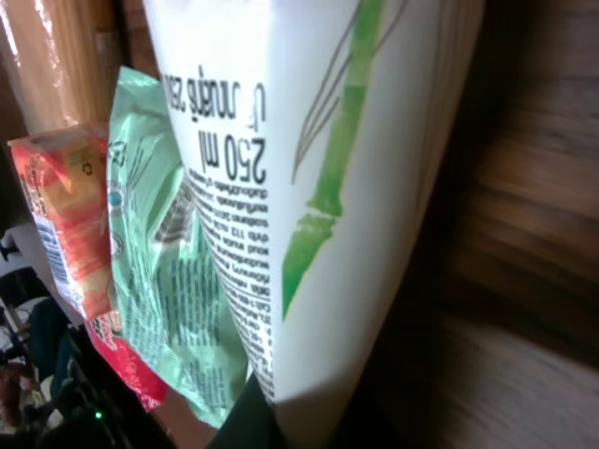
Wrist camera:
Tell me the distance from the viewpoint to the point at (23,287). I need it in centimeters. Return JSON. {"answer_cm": 317.8}
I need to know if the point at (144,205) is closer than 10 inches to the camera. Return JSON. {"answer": true}
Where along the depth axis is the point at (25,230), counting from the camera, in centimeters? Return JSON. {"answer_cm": 62.5}
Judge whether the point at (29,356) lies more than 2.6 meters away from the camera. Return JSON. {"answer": false}
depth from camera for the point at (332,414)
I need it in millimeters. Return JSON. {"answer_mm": 67}
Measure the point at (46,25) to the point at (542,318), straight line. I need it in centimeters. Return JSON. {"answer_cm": 18.3}
